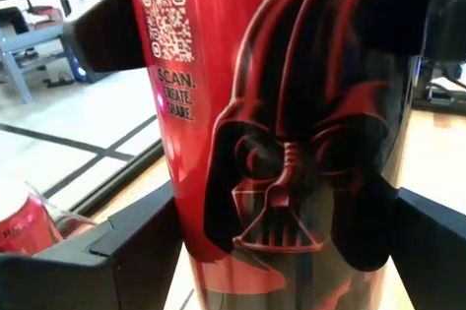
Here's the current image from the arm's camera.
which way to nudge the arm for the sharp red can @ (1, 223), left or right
left
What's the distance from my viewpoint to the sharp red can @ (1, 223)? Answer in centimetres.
roughly 24.0 centimeters
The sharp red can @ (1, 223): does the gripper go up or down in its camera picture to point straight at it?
down
